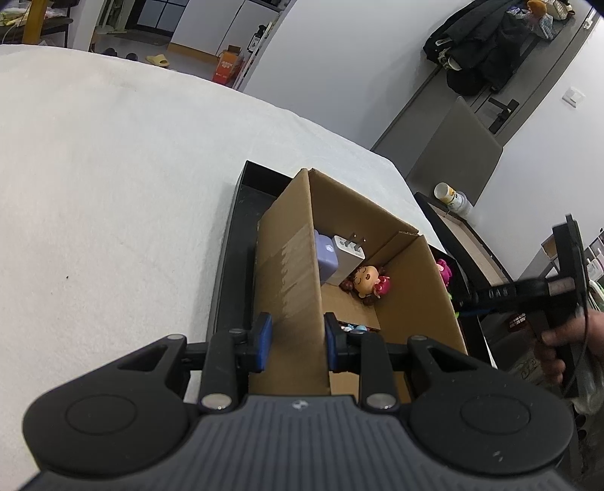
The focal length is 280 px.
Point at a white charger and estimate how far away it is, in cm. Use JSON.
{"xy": [349, 253], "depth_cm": 27.2}
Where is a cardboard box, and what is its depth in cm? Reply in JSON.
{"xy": [416, 306], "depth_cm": 26.2}
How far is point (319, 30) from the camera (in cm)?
115.8
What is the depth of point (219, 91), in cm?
54.2
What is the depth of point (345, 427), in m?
0.050
